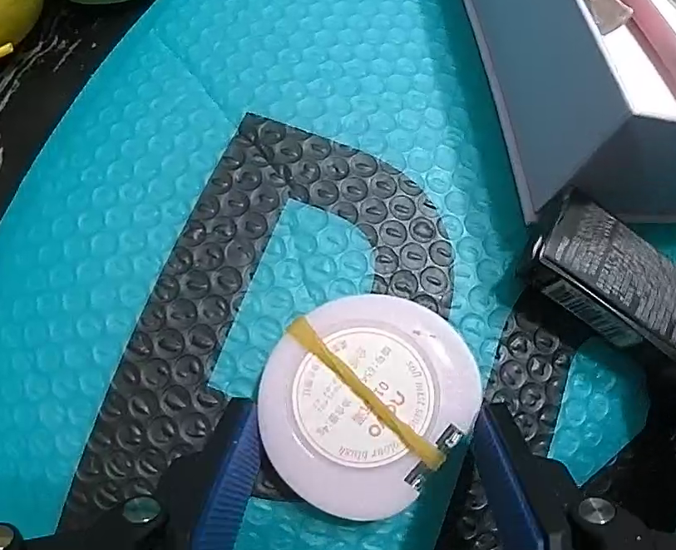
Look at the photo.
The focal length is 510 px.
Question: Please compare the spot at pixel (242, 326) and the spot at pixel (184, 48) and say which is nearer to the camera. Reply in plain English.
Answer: The spot at pixel (242, 326), I think.

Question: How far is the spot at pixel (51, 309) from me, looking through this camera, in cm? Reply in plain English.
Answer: The spot at pixel (51, 309) sits about 13.0 cm away.

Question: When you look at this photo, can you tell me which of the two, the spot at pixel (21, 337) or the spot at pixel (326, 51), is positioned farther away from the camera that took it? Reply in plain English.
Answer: The spot at pixel (326, 51) is further away.

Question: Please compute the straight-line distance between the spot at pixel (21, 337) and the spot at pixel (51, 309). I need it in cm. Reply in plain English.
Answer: Somewhere around 1.3 cm.

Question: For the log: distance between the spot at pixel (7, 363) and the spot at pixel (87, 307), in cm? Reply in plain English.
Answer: approx 3.1 cm

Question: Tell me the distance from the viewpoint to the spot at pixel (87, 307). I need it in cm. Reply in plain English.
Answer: 13.1 cm, roughly.

